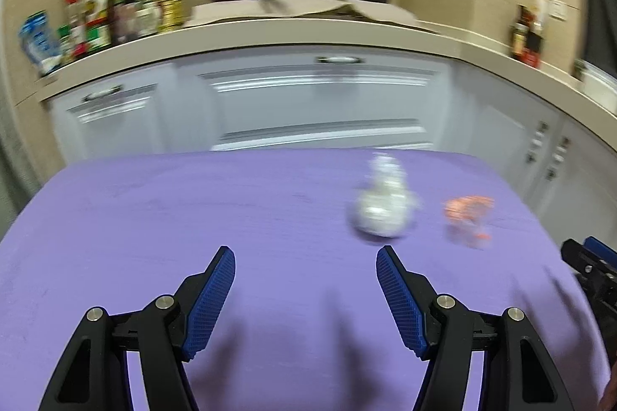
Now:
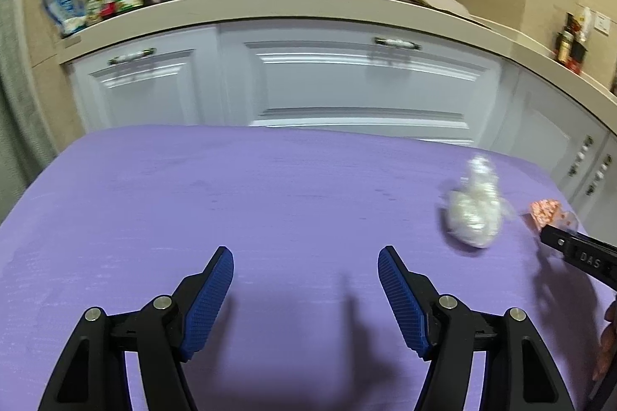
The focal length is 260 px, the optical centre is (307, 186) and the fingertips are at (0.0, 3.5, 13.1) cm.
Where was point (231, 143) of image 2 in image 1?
[196, 166]
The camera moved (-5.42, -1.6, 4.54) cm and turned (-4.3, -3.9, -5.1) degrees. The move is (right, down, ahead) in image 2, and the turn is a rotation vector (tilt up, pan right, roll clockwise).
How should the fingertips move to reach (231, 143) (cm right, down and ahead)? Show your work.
In image 1: (196, 166)
Lens distortion: too large to triangulate
Depth ~ 28.4 cm
Right of the camera ~ -8.7 cm
Down from the camera ~ -4.9 cm
From the fingertips = (right, down, depth) - fingertips = (-8.7, -4.9, 28.4) - (0.0, 3.5, 13.1) = (-8.7, -8.4, 15.3) cm
If I closed now, would that point be between the fingertips? no
